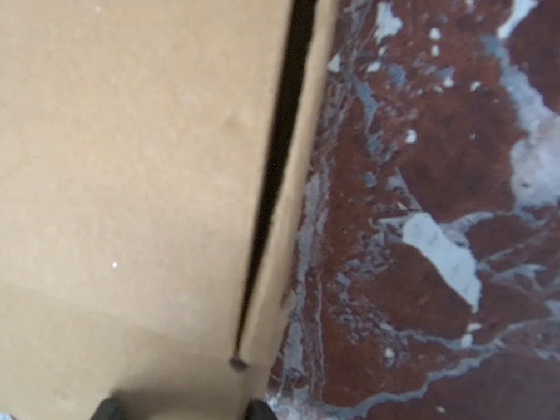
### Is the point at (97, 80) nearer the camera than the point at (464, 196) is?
yes

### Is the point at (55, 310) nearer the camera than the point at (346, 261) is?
yes

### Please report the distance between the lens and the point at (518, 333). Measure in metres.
About 0.120 m from the camera.

